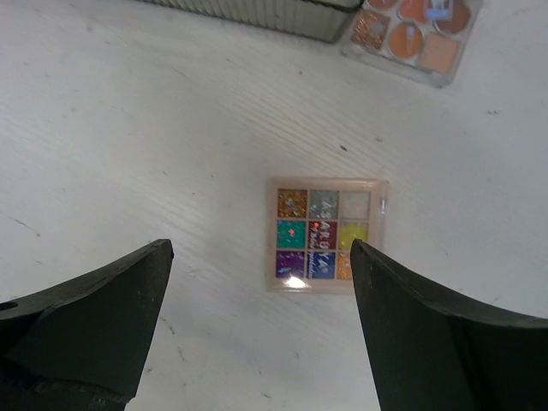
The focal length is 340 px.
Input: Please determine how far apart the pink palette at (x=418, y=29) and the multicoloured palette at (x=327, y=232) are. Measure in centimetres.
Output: 12.8
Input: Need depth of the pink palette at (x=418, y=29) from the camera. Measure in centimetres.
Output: 18.9
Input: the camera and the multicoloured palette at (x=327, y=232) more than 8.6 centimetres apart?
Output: yes
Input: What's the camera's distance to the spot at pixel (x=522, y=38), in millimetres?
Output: 192
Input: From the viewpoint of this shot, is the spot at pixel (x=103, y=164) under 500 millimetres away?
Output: yes
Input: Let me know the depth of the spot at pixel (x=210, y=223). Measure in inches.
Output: 8.3
